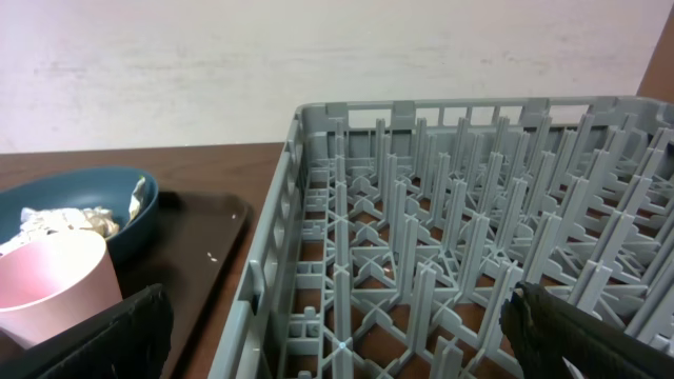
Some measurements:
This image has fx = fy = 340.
[request] How far is the cup displaced sideways from the gripper fingers in mm? Count right as positive.
[reply] -181
[request] Let me know the depth of the cup. In mm, please.
[reply] 207
